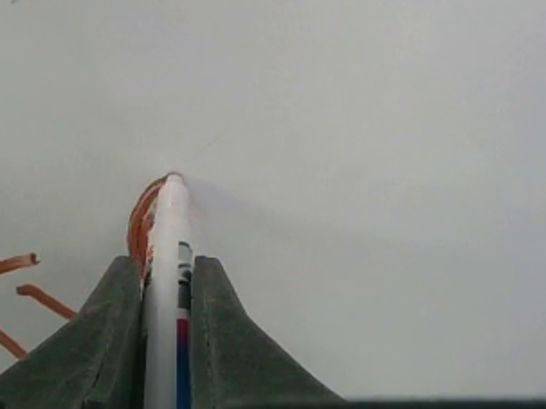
If I'm looking through this camera, how far away is the spot at pixel x=436, y=233? Reply in plain English. -> The range from the camera to the spot at pixel x=436, y=233 is 22.7 cm.
Distance of the spot at pixel x=298, y=390 relative to the spot at pixel x=445, y=36? Reply in plain English. -> In the real scene, the spot at pixel x=445, y=36 and the spot at pixel x=298, y=390 are separated by 14.1 cm, point to point.
Could you estimate how far the spot at pixel x=4, y=249 is from the camera? Reply in plain English. -> The spot at pixel x=4, y=249 has a depth from the camera of 17.9 cm.
Find the distance between the spot at pixel x=63, y=191 and the camera. Reply in plain English. -> The spot at pixel x=63, y=191 is at a depth of 17.8 cm.
From where this photo was taken, how far away is the spot at pixel x=445, y=36? Reply in plain English. -> The z-distance from the camera to the spot at pixel x=445, y=36 is 20.0 cm.
What's the distance to the spot at pixel x=509, y=202 from the camera position? Reply in plain English. -> Looking through the camera, the spot at pixel x=509, y=202 is about 23.2 cm away.
In this picture, how far from the camera is the spot at pixel x=298, y=390? Reply in plain English. -> The spot at pixel x=298, y=390 appears at a camera distance of 8.5 cm.
